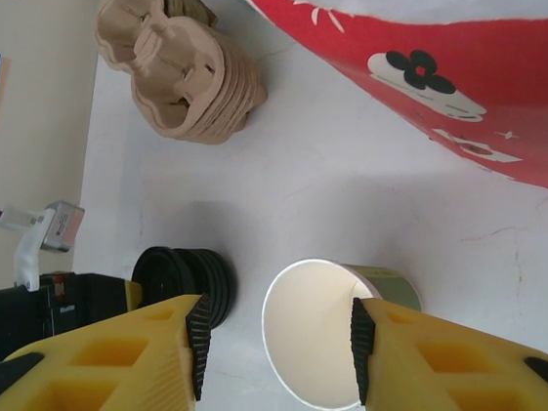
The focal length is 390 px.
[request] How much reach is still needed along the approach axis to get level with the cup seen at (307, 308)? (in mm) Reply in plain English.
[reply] Depth-wise, along the approach, the cup seen at (307, 308) lies in front of the fingers by 140mm.
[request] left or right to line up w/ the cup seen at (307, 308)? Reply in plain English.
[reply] With the gripper as reference, the cup seen at (307, 308) sits to the right.
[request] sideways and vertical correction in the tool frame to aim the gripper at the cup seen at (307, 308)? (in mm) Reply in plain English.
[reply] To center the cup seen at (307, 308) on the tool axis, the gripper moves 21mm right and 142mm down.
